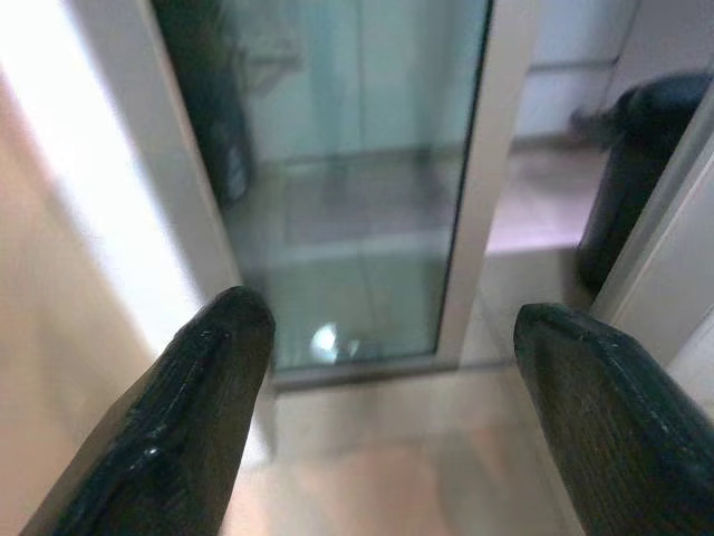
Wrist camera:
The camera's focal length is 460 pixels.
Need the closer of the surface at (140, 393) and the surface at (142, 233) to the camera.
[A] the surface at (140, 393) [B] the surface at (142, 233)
A

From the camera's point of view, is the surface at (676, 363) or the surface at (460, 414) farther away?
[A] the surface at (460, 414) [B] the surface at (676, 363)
A

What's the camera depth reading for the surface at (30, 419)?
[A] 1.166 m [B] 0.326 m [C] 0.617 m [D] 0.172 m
B

